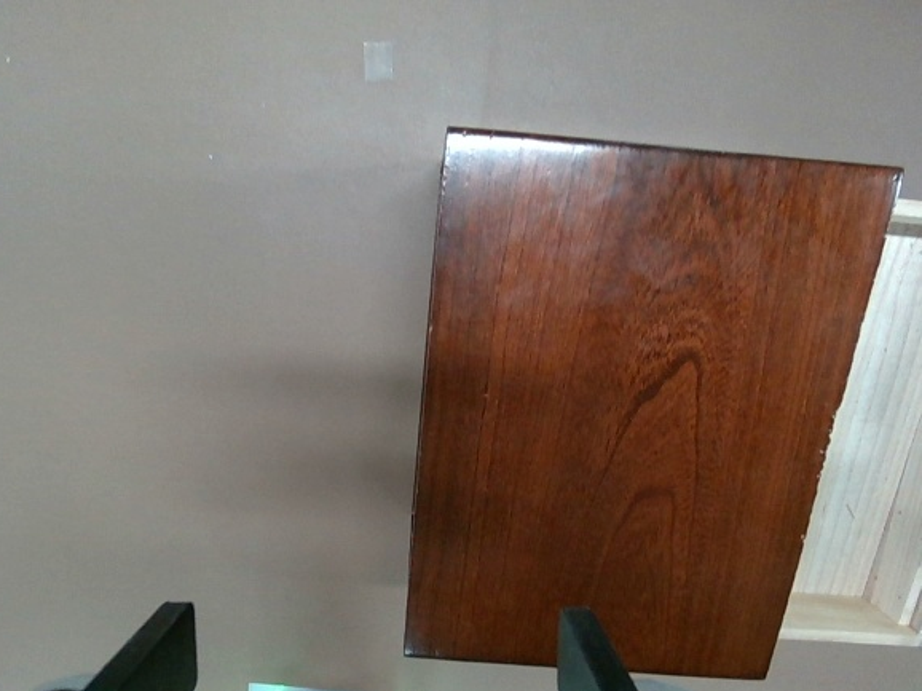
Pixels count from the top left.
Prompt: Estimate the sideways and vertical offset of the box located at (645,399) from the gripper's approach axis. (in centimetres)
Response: Move the gripper 15 cm right and 4 cm up.

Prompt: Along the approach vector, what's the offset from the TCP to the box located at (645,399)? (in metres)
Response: Something like 0.22 m.

